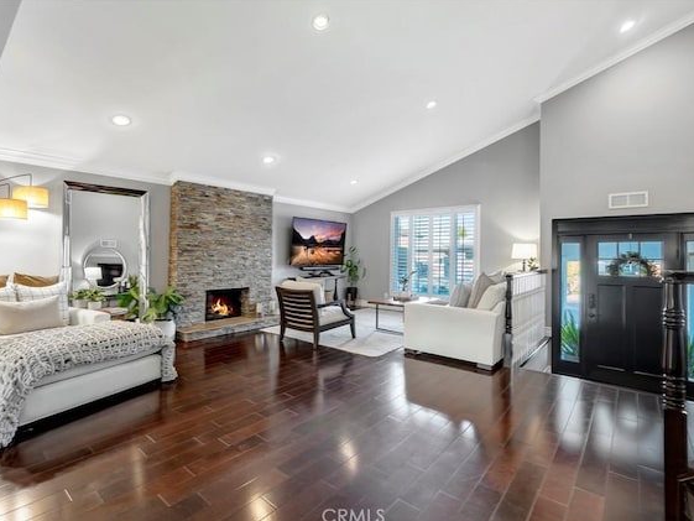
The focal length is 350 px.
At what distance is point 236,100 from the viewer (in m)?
4.10

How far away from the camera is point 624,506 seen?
6.32 ft

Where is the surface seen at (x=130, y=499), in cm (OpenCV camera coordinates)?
(-117, 129, 183)

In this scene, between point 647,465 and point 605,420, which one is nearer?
point 647,465

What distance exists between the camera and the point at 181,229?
5.41 metres

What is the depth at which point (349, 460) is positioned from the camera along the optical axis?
225 centimetres

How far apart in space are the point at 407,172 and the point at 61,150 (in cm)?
598

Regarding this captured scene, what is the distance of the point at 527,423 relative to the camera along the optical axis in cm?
284

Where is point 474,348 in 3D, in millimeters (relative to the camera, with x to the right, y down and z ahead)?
(1469, 1022, 4160)

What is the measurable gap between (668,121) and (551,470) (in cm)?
443

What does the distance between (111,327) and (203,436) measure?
1479 millimetres

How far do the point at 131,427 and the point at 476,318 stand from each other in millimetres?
3537

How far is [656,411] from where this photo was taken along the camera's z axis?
3074 mm

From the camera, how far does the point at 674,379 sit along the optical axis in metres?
1.87

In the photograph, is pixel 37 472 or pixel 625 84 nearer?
pixel 37 472

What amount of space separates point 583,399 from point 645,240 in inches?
87.0

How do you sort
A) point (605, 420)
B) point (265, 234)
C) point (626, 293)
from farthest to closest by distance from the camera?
1. point (265, 234)
2. point (626, 293)
3. point (605, 420)

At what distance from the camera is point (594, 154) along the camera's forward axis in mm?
4810

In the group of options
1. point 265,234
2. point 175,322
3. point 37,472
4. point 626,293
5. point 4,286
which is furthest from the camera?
point 265,234

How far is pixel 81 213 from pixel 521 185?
7.12 metres

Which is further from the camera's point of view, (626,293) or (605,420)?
(626,293)

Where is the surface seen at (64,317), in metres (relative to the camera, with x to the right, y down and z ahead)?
(-3.01, 0.60, 3.58)

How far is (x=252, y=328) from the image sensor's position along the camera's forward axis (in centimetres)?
599
